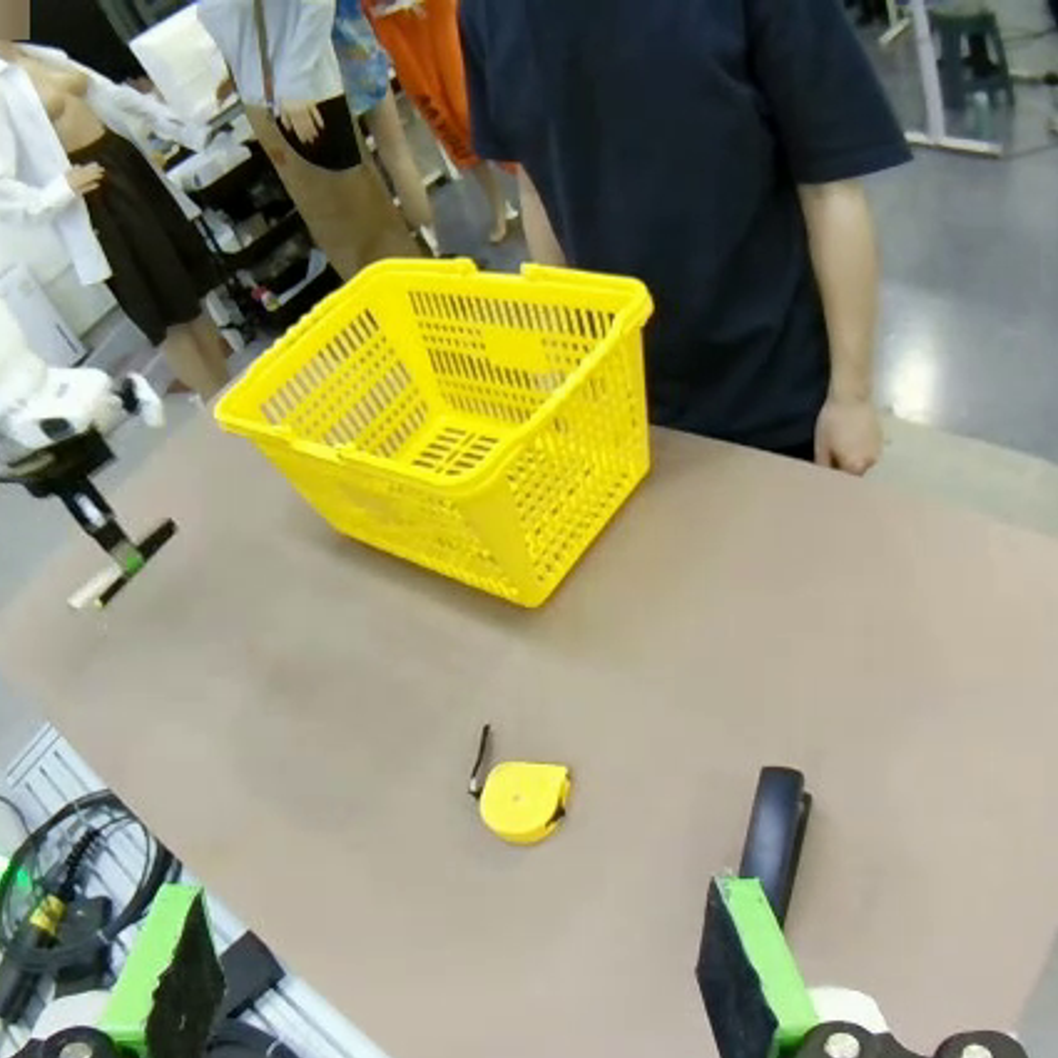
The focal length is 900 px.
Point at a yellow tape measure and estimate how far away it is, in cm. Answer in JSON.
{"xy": [524, 802], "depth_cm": 63.0}
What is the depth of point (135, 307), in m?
2.248
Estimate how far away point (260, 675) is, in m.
0.850
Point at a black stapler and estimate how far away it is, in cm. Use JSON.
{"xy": [777, 835], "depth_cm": 51.3}
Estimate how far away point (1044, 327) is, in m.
1.961
